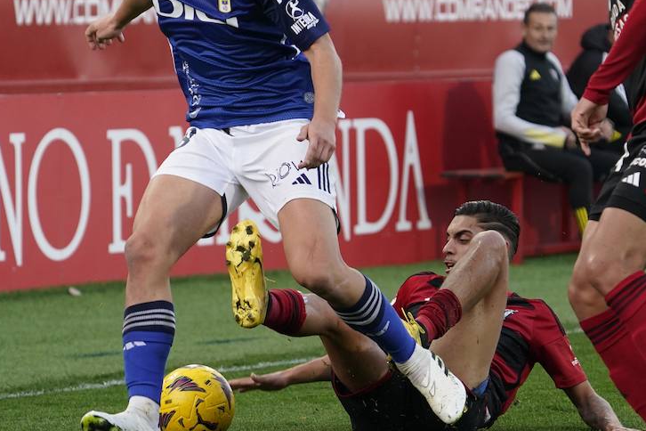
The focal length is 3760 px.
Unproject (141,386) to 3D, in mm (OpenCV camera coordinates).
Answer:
(-575, 541, 11910)

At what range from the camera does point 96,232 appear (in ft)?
78.3

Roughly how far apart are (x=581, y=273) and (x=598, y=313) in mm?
130

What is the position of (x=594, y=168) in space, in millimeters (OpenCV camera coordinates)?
(1999, -343, 27636)

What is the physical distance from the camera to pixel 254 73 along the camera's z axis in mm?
12699

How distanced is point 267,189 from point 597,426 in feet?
4.93

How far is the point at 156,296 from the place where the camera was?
12.2 meters

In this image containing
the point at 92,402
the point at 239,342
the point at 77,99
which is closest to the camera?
the point at 92,402

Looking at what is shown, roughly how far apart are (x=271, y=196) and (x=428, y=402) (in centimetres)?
86

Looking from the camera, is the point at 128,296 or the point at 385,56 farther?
the point at 385,56

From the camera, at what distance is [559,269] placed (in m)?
26.0

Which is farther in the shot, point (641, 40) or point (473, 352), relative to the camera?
point (473, 352)

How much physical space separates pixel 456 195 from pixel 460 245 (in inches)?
561

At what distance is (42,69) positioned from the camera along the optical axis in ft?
78.4

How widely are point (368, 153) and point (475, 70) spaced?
224cm

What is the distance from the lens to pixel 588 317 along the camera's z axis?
1076 cm

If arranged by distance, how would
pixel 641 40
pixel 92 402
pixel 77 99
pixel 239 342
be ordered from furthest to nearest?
pixel 77 99 → pixel 239 342 → pixel 92 402 → pixel 641 40

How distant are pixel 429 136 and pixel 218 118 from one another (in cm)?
1459

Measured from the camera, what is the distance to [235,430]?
13.6 meters

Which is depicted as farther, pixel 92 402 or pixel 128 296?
pixel 92 402

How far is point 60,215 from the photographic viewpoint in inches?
925

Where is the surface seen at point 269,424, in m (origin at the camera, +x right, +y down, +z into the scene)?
(-0.20, 0.77, 13.86)

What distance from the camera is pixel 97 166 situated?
23.8 m
